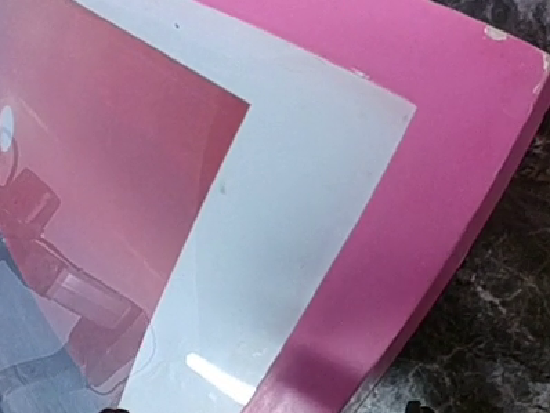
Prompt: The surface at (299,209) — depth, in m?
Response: That's 0.113 m.

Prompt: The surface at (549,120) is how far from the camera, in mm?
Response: It's about 88 mm away.

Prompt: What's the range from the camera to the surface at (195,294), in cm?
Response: The camera is 13.7 cm from the surface at (195,294).

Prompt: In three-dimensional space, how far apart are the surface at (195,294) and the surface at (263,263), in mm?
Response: About 29 mm, straight-line.

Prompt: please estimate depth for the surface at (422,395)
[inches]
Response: It's roughly 4.2 in from the lens.

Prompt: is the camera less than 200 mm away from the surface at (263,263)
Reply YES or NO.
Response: YES.

